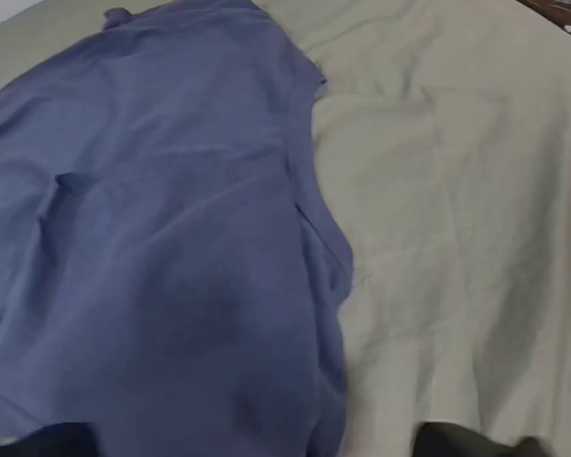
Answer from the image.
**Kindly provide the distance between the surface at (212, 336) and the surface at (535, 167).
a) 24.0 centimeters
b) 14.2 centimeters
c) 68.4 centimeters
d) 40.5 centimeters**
a) 24.0 centimeters

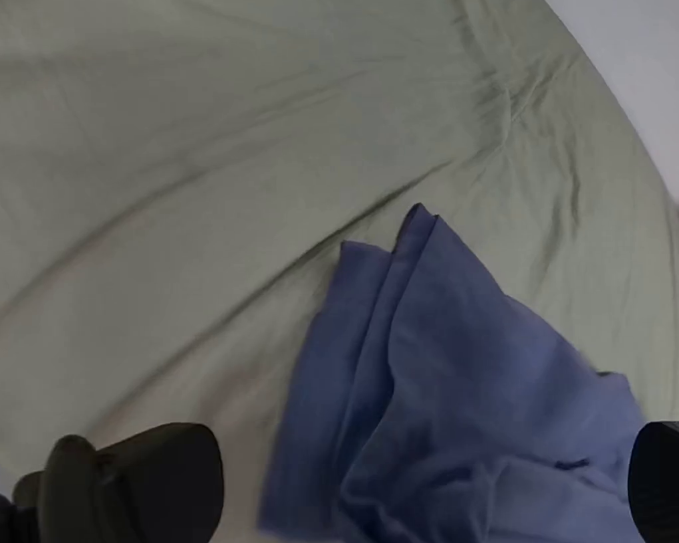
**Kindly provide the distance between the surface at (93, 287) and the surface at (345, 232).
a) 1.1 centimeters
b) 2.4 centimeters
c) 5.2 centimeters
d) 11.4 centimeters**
d) 11.4 centimeters

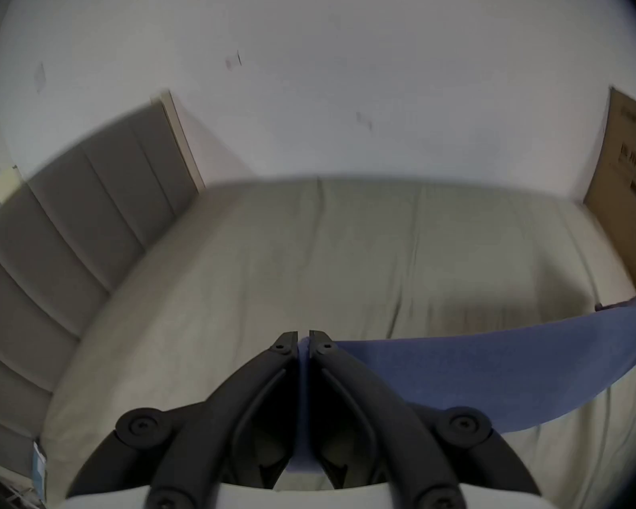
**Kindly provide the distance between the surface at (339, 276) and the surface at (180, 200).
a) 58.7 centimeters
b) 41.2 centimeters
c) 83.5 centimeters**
a) 58.7 centimeters

